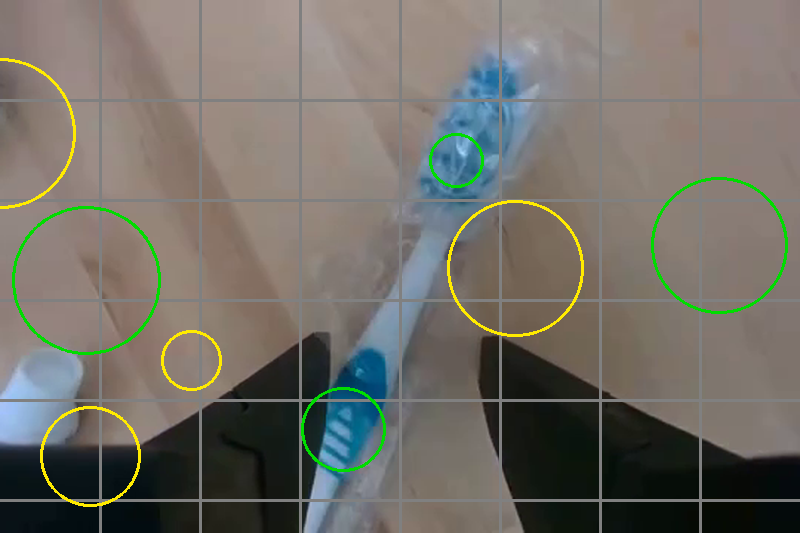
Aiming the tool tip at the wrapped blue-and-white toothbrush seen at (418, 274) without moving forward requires 0.1 cm right and 1.6 cm up.
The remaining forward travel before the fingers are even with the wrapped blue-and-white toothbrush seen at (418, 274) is 0.7 cm.
